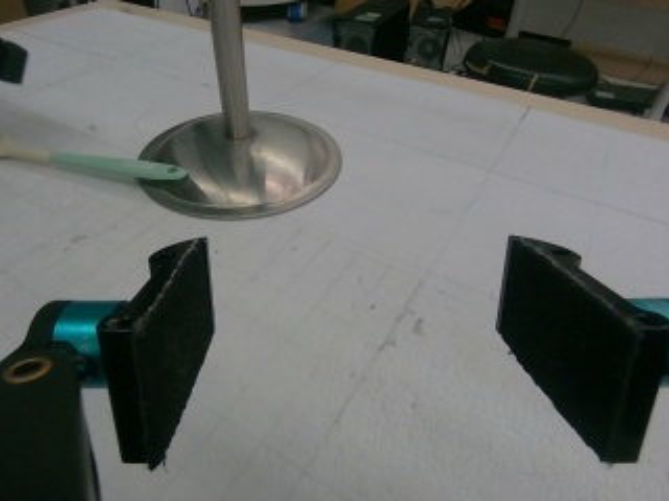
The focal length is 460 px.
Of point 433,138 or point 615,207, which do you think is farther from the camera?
point 433,138

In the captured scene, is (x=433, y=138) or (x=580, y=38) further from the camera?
(x=580, y=38)

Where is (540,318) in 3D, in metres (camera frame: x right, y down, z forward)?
(0.042, 0.014, 0.094)

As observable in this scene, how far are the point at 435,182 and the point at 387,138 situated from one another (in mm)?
66

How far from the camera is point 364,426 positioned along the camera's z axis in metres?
0.18

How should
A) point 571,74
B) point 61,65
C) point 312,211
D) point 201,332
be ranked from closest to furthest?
point 201,332
point 312,211
point 61,65
point 571,74

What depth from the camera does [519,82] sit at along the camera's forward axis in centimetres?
104.8

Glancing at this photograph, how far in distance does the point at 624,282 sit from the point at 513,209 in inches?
2.99

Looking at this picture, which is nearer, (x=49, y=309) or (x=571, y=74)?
(x=49, y=309)

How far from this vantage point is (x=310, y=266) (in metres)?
0.25

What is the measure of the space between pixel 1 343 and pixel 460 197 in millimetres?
274

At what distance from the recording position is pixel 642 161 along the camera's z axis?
35.4 cm

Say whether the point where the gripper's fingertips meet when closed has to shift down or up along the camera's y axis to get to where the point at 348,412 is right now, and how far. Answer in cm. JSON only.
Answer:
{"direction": "down", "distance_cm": 6.1}

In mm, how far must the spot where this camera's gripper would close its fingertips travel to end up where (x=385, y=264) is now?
146

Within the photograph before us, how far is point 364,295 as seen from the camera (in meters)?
0.24

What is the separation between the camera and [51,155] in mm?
313

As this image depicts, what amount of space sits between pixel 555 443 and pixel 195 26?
1.936 feet

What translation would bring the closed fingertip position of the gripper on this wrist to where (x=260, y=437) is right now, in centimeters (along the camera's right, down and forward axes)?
(-3.2, 6.7, 6.5)

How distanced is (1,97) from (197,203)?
0.27 m

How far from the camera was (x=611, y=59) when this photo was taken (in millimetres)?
1728

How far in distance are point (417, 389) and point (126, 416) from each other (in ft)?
0.50

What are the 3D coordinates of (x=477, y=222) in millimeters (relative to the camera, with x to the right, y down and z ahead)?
(89, -18, 289)

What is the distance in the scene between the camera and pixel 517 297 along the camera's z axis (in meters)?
0.11

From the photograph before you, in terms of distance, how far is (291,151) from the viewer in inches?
12.77

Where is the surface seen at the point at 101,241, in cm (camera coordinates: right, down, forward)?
(-13.6, -0.6, 25.8)

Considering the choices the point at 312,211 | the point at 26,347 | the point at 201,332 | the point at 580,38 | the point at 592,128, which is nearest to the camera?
the point at 26,347

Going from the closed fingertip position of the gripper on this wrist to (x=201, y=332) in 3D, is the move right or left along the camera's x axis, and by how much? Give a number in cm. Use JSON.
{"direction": "left", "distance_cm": 3.0}
